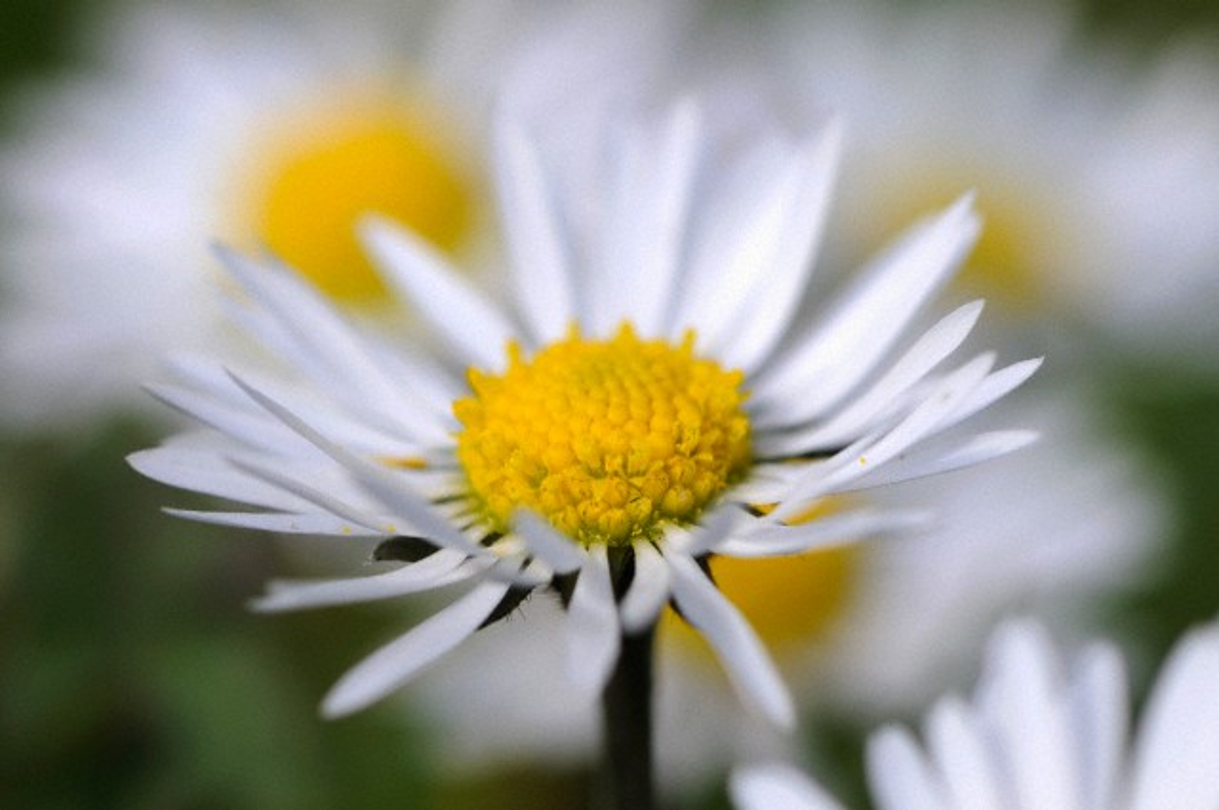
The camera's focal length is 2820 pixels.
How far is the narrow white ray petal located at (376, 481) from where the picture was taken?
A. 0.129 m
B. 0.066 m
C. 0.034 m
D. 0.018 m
B. 0.066 m
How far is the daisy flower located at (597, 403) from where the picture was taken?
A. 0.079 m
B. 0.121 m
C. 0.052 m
A. 0.079 m
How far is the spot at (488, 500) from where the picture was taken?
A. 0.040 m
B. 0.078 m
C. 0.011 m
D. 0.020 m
B. 0.078 m
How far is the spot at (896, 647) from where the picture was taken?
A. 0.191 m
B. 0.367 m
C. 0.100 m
C. 0.100 m
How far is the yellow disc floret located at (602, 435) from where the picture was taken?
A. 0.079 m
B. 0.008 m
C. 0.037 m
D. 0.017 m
A. 0.079 m
